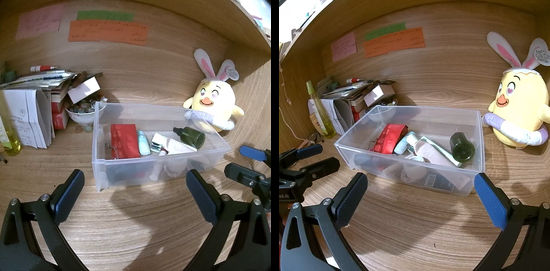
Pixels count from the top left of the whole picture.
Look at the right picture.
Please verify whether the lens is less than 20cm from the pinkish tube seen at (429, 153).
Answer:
no
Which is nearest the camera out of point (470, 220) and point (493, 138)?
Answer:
point (470, 220)
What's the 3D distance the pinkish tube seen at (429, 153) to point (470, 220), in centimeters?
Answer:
14.2cm
